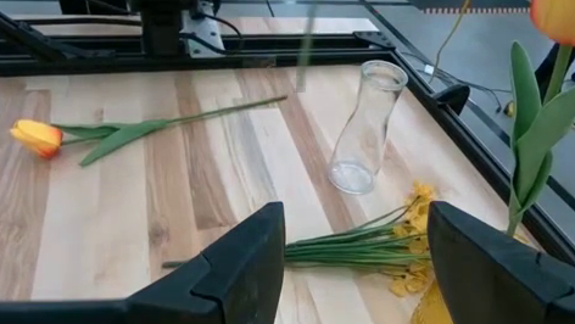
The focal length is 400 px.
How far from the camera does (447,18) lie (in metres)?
3.256

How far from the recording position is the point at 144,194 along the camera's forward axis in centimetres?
42.0

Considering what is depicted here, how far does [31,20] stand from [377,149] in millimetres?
559

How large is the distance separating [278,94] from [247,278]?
0.521 metres

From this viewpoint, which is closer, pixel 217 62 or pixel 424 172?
pixel 424 172

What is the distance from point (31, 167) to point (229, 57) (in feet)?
0.980

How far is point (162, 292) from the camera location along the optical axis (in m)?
0.062

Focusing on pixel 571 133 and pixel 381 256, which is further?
pixel 571 133

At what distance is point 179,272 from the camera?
0.226 feet

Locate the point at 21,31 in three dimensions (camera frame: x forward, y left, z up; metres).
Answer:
(0.509, 0.327, 0.162)

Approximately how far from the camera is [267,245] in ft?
0.268

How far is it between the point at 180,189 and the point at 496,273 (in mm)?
390

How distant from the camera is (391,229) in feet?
1.271

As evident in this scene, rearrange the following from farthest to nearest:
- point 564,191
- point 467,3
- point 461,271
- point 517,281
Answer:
1. point 467,3
2. point 564,191
3. point 461,271
4. point 517,281

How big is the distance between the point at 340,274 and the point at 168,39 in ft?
1.323

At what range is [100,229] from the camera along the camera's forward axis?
0.383 metres

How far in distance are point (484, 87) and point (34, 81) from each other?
8.355 feet

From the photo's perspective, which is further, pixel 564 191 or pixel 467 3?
pixel 467 3

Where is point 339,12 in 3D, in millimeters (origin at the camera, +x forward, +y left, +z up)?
(3044, -411, 1174)

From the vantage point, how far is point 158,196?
0.419 meters

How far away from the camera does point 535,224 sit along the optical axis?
1.399 ft

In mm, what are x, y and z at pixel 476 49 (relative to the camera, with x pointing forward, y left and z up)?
(2882, -1456, 866)

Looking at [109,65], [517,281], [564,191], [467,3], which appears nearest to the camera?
[517,281]
